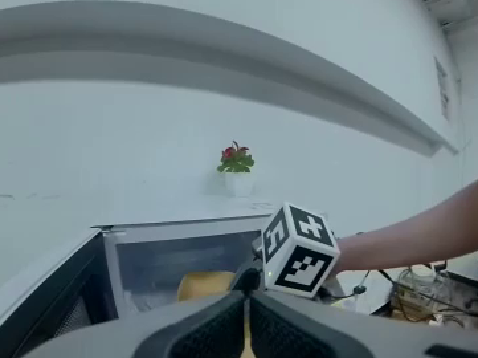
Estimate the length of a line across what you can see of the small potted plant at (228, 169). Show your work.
Physical size ≈ 10.1 cm
Endpoints: (217, 169), (250, 169)
Apparent size = 250 − 217 = 33 px
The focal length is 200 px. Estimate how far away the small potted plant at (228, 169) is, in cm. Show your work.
Distance = focal length × physical size ÷ apparent size = 200 × 10.1 ÷ 33 = 61.2 cm
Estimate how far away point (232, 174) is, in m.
0.56
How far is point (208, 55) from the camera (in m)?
0.60
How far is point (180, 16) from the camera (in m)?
0.42
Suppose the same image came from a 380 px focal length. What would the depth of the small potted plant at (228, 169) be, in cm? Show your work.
Distance = focal length × physical size ÷ apparent size = 380 × 10.1 ÷ 33 = 116.3 cm
